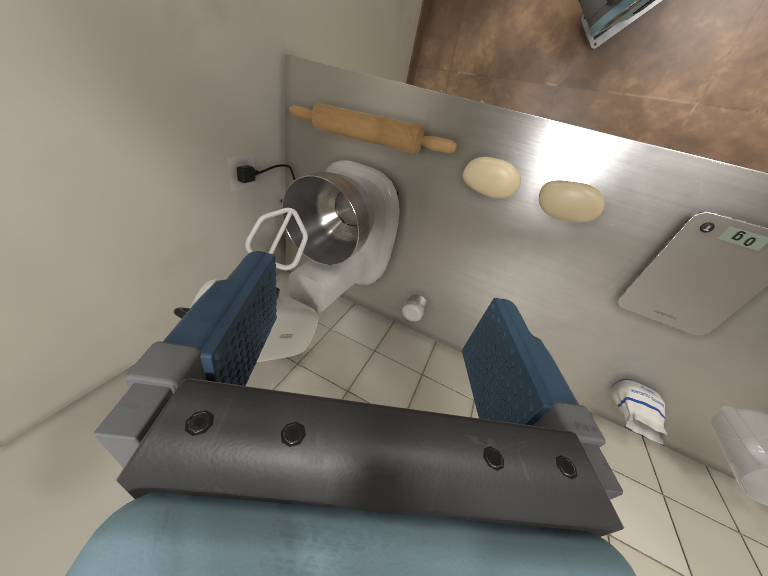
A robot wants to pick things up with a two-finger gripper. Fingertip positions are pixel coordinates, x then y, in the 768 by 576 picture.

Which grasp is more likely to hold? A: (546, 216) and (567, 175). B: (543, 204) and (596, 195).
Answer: A

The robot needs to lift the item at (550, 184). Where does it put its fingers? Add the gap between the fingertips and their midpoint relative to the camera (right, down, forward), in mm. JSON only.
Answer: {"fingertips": [[561, 222], [577, 176]], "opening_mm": 90, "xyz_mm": [372, -176, 564]}

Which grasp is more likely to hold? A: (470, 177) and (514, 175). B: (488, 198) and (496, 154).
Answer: B

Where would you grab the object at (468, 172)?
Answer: [[483, 197], [501, 154]]

